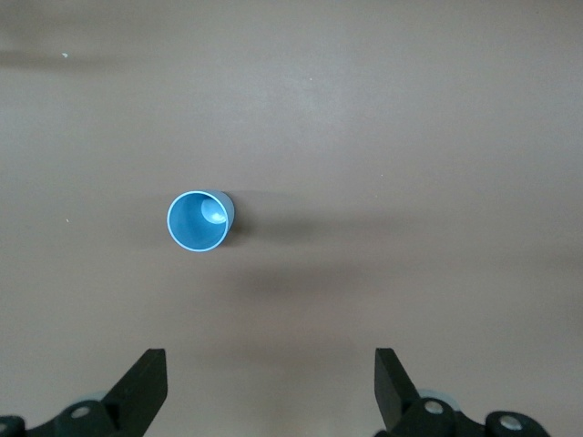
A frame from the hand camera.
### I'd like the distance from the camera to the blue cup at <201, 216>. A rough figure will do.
546 millimetres

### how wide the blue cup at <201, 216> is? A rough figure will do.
85 millimetres

